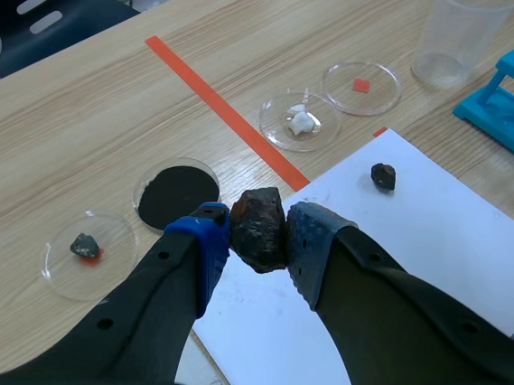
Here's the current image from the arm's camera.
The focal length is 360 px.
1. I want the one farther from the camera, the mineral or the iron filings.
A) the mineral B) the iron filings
B)
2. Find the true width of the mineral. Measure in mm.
22 millimeters
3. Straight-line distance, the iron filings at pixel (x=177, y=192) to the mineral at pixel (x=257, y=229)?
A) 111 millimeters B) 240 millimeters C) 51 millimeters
B)
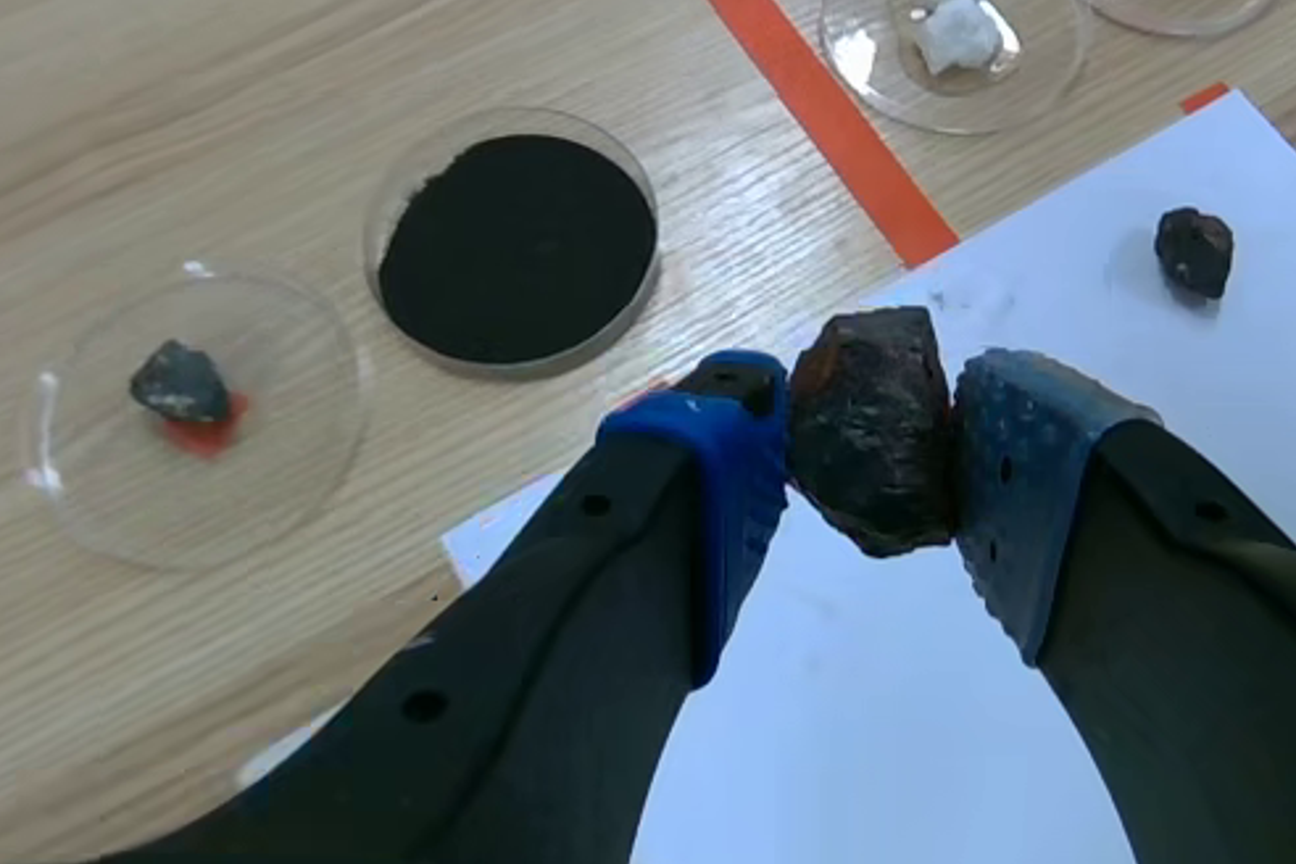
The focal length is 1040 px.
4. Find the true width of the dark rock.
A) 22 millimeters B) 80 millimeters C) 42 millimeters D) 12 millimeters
A)
